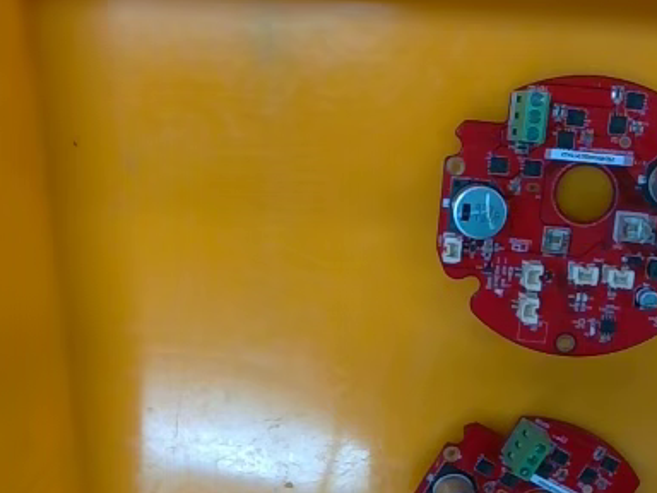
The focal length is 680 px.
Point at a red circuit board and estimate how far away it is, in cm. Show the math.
Position in the image: (627, 134)
Edges: (567, 352), (597, 77)
Size in the image = sqrt((597 - 567)^2 + (352 - 77)^2) = 277 px
True size: about 9.0 cm
Distance from the camera = focal length * true size / size in the image = 680 * 9.0 / 277 = 22.1 cm
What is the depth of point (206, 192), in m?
0.23
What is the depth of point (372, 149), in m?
0.22
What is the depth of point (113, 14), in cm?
21.4
